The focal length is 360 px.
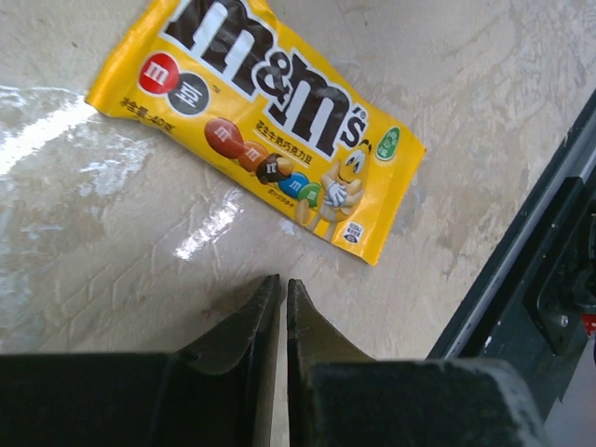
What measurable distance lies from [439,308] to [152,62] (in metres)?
0.194

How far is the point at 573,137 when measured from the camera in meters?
0.306

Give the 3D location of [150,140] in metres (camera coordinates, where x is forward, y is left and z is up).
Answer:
(0.123, 0.052, 0.029)

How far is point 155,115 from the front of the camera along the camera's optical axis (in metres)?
0.114

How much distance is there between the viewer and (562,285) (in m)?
0.281

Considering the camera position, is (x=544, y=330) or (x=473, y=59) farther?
(x=544, y=330)

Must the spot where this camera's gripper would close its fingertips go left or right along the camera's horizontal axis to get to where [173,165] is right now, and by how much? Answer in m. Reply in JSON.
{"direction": "left", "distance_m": 0.038}

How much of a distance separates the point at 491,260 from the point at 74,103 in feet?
0.813

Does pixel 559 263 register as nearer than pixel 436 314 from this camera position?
No

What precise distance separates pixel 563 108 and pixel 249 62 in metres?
0.288

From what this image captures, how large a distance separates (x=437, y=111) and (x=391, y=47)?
0.151 ft

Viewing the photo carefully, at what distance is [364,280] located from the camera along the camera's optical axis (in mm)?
182

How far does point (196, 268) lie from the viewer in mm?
135

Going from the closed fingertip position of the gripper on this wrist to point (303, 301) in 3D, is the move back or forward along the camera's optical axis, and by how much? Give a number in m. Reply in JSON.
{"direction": "back", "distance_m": 0.034}

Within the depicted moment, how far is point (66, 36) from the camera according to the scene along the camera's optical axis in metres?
0.109

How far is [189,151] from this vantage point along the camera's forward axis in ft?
0.429

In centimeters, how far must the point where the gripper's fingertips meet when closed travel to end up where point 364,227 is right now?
4.8

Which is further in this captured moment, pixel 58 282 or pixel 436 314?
pixel 436 314

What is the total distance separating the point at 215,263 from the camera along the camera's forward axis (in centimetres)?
13.9

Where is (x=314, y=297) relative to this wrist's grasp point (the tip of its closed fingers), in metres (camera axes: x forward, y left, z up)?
(0.017, -0.013, -0.008)

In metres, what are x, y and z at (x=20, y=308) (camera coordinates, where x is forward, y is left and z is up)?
(0.107, 0.084, -0.024)

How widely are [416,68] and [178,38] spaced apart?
0.131 m

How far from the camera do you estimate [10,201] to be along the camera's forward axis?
10.4 centimetres

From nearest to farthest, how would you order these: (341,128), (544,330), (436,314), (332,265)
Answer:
(341,128)
(332,265)
(436,314)
(544,330)

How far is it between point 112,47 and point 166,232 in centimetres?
6.2

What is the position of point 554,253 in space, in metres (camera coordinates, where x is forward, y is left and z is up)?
(0.279, -0.194, -0.021)

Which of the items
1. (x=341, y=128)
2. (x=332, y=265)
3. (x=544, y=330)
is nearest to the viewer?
(x=341, y=128)
